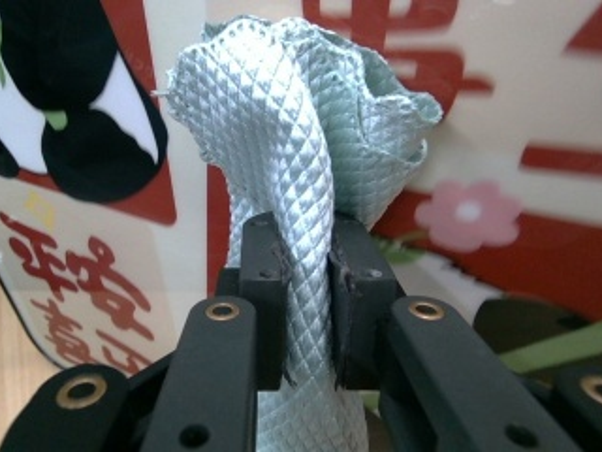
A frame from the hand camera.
- cloth position in the image: (311, 142)
- 3D dist the point at (305, 119) to the point at (548, 289): 7 centimetres
- pixel of the board: (525, 121)
- the point at (356, 234)/the point at (74, 338) farther from lens: The point at (74, 338)
